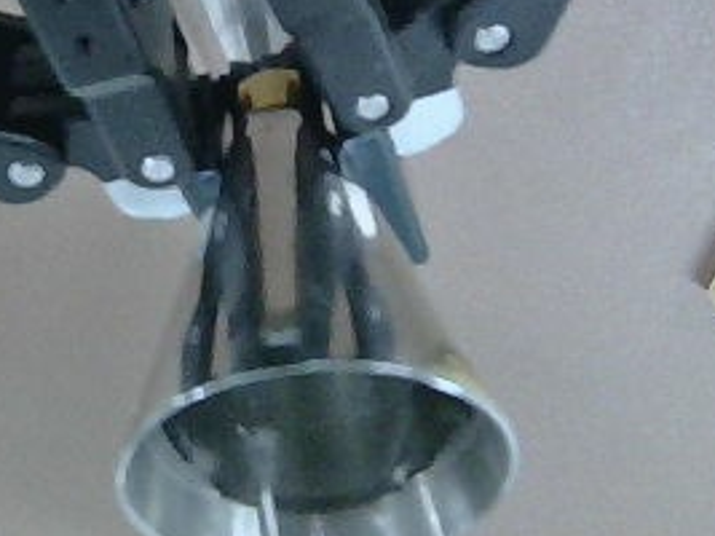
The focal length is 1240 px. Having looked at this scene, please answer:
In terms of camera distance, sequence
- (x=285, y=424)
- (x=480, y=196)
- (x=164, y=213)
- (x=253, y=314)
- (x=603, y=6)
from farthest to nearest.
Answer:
(x=480, y=196)
(x=603, y=6)
(x=164, y=213)
(x=285, y=424)
(x=253, y=314)

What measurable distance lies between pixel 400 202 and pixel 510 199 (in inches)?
11.62

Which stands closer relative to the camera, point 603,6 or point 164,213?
point 164,213

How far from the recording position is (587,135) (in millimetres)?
471

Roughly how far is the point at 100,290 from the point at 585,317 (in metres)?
0.194

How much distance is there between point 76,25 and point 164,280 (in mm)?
334

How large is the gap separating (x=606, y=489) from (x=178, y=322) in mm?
441

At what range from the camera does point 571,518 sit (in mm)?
578

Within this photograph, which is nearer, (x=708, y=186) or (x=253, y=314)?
(x=253, y=314)

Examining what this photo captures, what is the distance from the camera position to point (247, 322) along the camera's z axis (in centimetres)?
14.6

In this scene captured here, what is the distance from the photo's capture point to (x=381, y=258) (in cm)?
16.1

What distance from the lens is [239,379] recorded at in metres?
0.141

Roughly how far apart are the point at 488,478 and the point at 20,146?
7.8 cm

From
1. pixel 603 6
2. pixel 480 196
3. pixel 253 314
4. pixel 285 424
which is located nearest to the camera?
pixel 253 314

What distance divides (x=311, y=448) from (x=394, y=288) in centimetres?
2.7

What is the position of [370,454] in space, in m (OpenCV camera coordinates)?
(0.001, 0.024, 0.168)

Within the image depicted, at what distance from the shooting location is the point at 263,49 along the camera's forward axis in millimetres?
194

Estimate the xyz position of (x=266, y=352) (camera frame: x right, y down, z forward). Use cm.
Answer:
(-1.0, 0.9, 14.2)

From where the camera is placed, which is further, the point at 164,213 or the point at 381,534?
the point at 164,213

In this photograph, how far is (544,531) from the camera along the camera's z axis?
58.0 cm

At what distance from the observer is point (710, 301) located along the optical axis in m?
0.520

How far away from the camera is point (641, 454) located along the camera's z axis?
22.07 inches

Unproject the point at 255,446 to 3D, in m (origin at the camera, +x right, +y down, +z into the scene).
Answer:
(-0.014, 0.024, 0.169)
